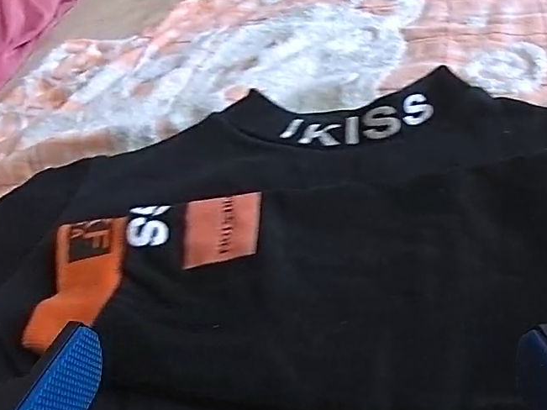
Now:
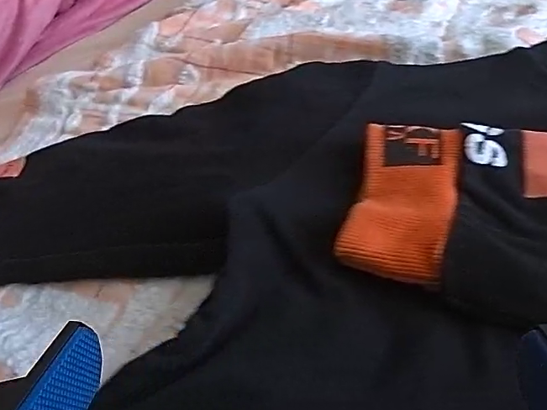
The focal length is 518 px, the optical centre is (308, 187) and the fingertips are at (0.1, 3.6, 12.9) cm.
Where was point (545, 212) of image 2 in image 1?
[195, 282]
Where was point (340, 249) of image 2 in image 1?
[26, 343]
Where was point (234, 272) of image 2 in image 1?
out of view
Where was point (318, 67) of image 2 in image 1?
[48, 174]
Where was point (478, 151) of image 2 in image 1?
[138, 234]
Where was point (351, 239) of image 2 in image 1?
[32, 334]
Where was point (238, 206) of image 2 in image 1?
out of view
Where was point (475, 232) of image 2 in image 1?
[121, 313]
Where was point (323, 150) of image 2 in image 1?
[39, 253]
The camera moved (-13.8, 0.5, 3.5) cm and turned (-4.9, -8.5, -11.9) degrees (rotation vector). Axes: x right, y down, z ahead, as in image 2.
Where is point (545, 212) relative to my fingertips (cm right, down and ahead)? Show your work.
In image 1: (195, 282)
Lens distortion: too large to triangulate
Depth ~ 22.8 cm
Right of the camera ~ 11.3 cm
Down from the camera ~ 1.2 cm
From the fingertips = (right, down, depth) - fingertips = (11.3, 1.2, 22.8) - (0.1, 3.6, 12.9) = (11.2, -2.4, 9.9) cm
Is that point where the fingertips would close? no
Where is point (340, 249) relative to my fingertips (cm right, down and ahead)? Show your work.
In image 1: (26, 343)
Lens distortion: too large to triangulate
Depth ~ 22.4 cm
Right of the camera = (x - centre x) * depth / focal length = (340 - 308) * 22.4 / 518 = 1.4 cm
Down from the camera = (y - centre y) * depth / focal length = (249 - 187) * 22.4 / 518 = 2.7 cm
From the fingertips = (right, down, depth) - fingertips = (1.4, 2.7, 22.4) - (0.1, 3.6, 12.9) = (1.3, -0.9, 9.5) cm
Is that point where the fingertips would close? no
